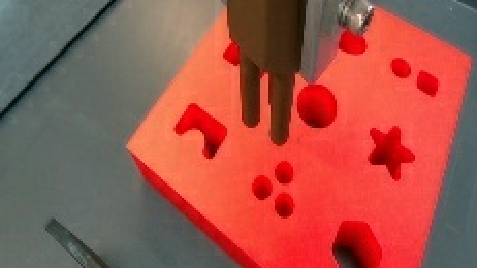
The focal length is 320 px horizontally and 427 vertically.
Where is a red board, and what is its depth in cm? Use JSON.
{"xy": [335, 221], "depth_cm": 23.7}
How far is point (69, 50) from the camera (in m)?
0.38
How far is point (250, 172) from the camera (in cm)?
25.4
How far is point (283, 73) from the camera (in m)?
0.14
